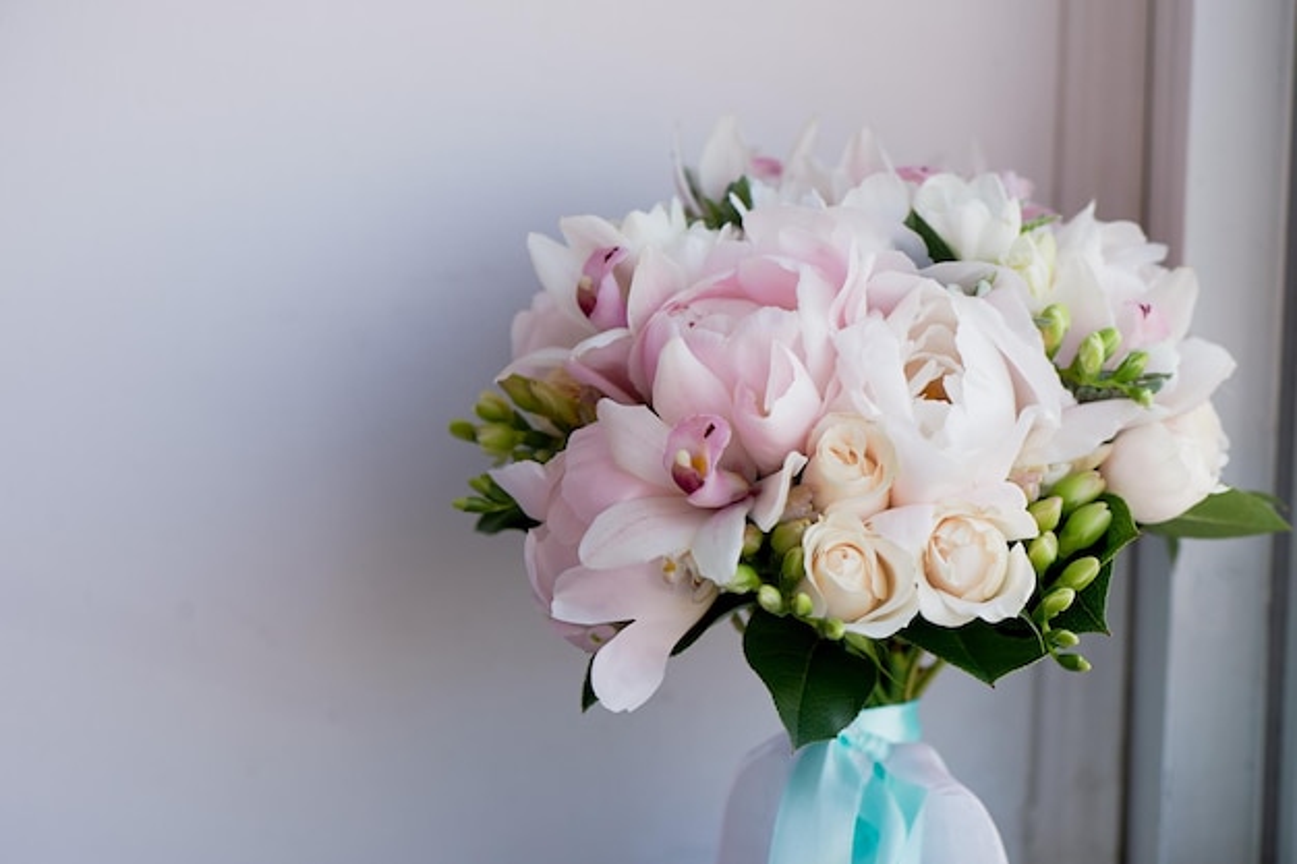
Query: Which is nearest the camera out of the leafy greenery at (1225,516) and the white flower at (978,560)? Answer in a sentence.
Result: Between the leafy greenery at (1225,516) and the white flower at (978,560), the one that comes first in depth is the white flower.
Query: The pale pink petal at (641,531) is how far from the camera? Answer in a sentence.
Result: The range from the camera to the pale pink petal at (641,531) is 0.643 metres.
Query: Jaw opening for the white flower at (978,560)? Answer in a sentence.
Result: Side to side, the width of the white flower at (978,560) is about 0.051 metres.
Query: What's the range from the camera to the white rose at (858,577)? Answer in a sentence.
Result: Looking through the camera, the white rose at (858,577) is about 0.632 metres away.
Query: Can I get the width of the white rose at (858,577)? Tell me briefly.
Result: For the white rose at (858,577), the width is 0.044 metres.
